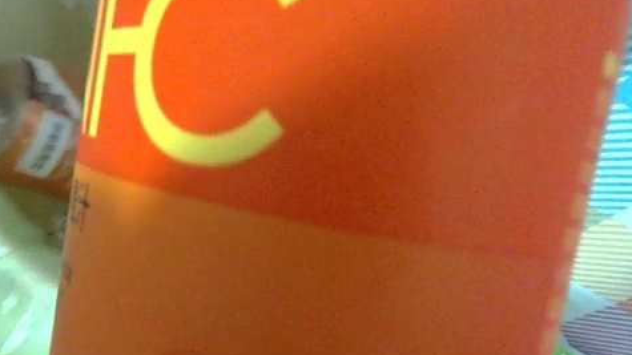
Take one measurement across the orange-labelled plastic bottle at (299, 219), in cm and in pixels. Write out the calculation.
Actual span ≈ 5.6 cm
Opposite edges: (74, 187), (572, 258)
Span in the image = √((572 - 74)² + (258 - 187)²) = 503 px
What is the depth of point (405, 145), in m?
0.046
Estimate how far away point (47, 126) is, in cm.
21.0
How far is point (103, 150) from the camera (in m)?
0.057
